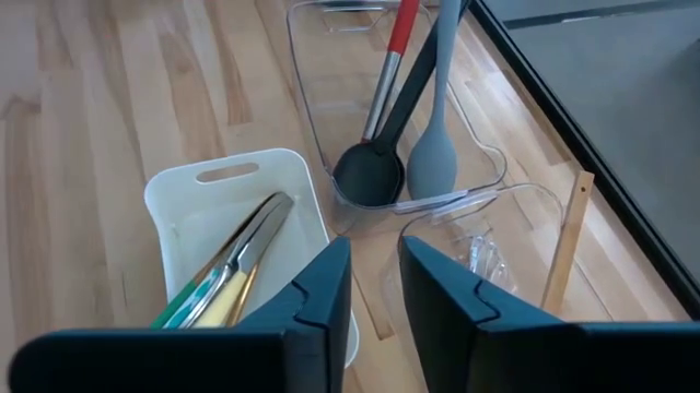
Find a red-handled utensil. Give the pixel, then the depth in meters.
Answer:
(396, 45), 0.400 meters

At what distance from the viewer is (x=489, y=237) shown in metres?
0.416

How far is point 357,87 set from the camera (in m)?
0.484

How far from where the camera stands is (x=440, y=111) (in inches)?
15.61

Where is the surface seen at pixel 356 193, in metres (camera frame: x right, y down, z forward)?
(0.008, 0.000, 0.371)

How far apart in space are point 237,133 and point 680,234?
1.968 meters

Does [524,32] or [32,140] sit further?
[524,32]

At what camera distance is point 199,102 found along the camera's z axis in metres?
0.431

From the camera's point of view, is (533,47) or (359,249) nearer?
(359,249)

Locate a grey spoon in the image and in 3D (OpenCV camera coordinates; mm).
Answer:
(436,164), at (97, -33, 393)

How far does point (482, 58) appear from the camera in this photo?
1.815 feet

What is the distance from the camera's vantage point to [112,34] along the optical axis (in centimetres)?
45.5

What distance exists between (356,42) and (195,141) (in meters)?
0.274

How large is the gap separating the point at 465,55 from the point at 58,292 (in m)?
0.584

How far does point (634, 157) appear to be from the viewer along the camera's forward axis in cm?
171.7

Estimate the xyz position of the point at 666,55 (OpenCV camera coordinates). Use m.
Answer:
(1.927, -0.842, 2.141)

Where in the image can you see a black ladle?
(371, 176)

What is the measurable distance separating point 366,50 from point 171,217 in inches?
13.94

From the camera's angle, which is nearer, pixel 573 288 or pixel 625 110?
pixel 573 288

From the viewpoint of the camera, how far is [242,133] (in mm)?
422
